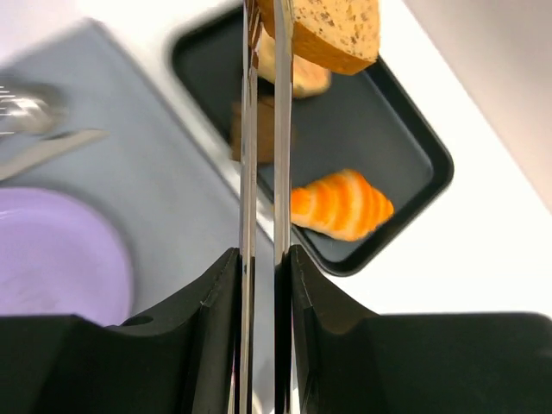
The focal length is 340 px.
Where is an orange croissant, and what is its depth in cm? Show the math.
Pixel: (340, 206)
Edges: (327, 175), (352, 241)
Apparent size = √((352 − 327)² + (241 − 175)²) = 71 px
Real size ≈ 7.8 cm
Depth = focal length × real size ÷ apparent size = 340 × 7.8 ÷ 71 = 37.4 cm
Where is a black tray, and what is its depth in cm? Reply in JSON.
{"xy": [365, 127], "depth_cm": 44.4}
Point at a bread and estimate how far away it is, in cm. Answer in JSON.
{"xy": [336, 32], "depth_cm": 23.2}
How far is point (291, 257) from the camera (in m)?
0.127
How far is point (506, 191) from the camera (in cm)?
49.1
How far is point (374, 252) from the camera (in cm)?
40.0
